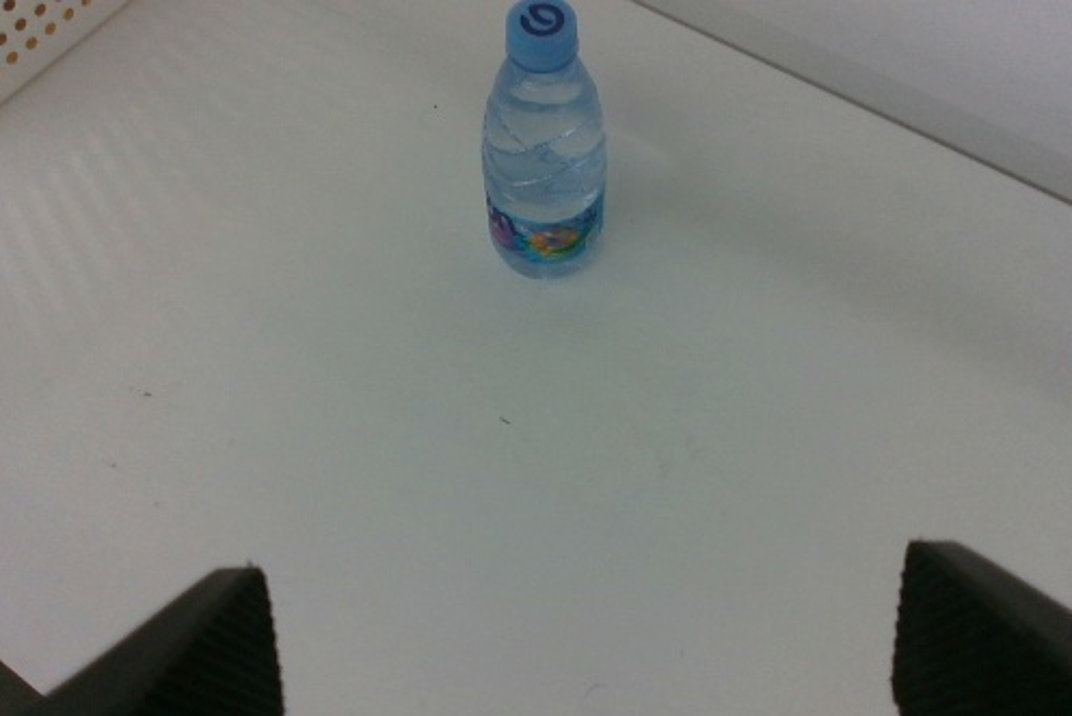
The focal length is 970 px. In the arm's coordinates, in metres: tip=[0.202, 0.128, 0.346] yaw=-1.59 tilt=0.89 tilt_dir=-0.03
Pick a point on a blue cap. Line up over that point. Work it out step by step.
Blue cap: pixel (556, 44)
Going straight down, the gripper lands: below the picture
Gap right in the picture ≈ 0.001 m
Gap up in the picture ≈ 0.327 m
Picture right, in the arm's axes = (cos(yaw), sin(yaw)) = (cos(-1.59), sin(-1.59)) = (-0.019, -1.000)
Picture up, in the arm's axes = (-sin(yaw), cos(yaw)) = (1.000, -0.019)
Move = gap right * picture right + gap up * picture up = 0.001 * (-0.019, -1.000) + 0.327 * (1.000, -0.019) = (0.327, -0.007) m
New position = tip + move = (0.202, 0.128) + (0.327, -0.007) = (0.529, 0.121) m
Length of the move = sqrt(0.327^2 + (-0.007)^2) = 0.327 m
Lined up already (within 0.02 m)? 0.327 >= 0.02, so no
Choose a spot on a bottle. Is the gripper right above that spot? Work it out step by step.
Bottle: pixel (541, 128)
Going straight down, the gripper lands: below the picture
Gap right in the picture ≈ -0.005 m
Gap up in the picture ≈ 0.320 m
Picture right, in the arm's axes = (cos(yaw), sin(yaw)) = (cos(-1.59), sin(-1.59)) = (-0.019, -1.000)
Picture up, in the arm's axes = (-sin(yaw), cos(yaw)) = (1.000, -0.019)
Move = gap right * picture right + gap up * picture up = -0.005 * (-0.019, -1.000) + 0.320 * (1.000, -0.019) = (0.320, -0.001) m
New position = tip + move = (0.202, 0.128) + (0.320, -0.001) = (0.522, 0.127) m
Length of the move = sqrt(0.320^2 + (-0.001)^2) = 0.320 m
Lined up (within 0.02 m)? 0.320 >= 0.02, so no
